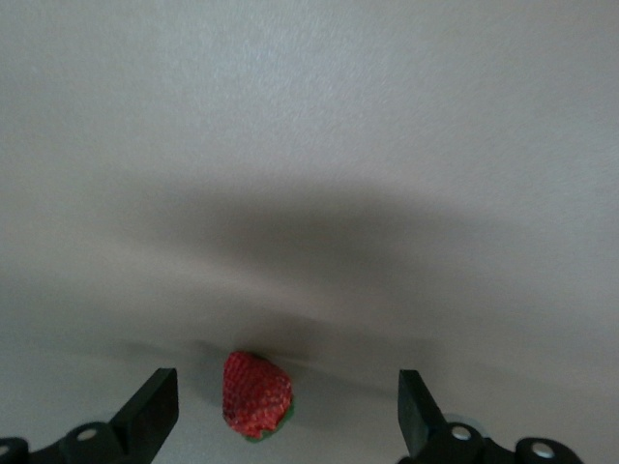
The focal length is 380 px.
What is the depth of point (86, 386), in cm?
18.3
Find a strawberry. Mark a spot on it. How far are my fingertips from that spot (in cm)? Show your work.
Where the fingertips would meet: at (288, 377), depth ≈ 16.4 cm
Strawberry: at (256, 387), depth ≈ 16.7 cm
Forward = object depth - fingertip depth = 16.7 - 16.4 = 0.3 cm
Right of the fingertips ≈ -1.5 cm
Down from the fingertips ≈ 0.5 cm
Total distance = √(forward² + right² + down²) = √(0.3² + (-1.5)² + 0.5²) = 1.6 cm
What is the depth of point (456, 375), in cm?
18.5
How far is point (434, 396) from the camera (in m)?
0.188
